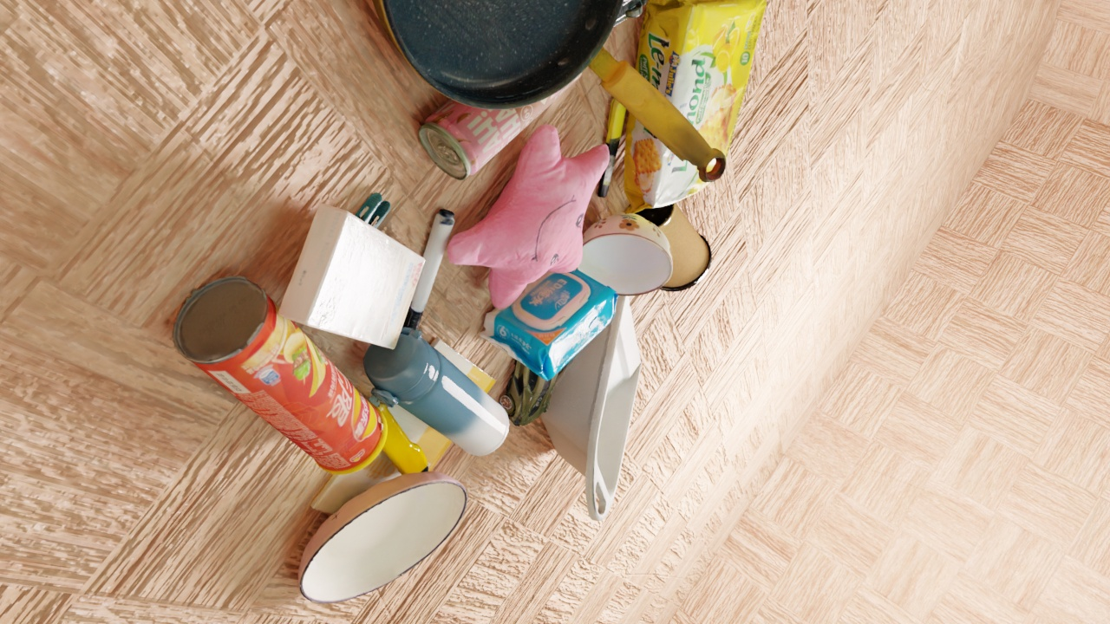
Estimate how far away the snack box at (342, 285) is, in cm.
61.9
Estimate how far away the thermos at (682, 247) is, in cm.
101.5
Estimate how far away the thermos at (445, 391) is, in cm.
78.2
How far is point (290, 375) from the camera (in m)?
0.590
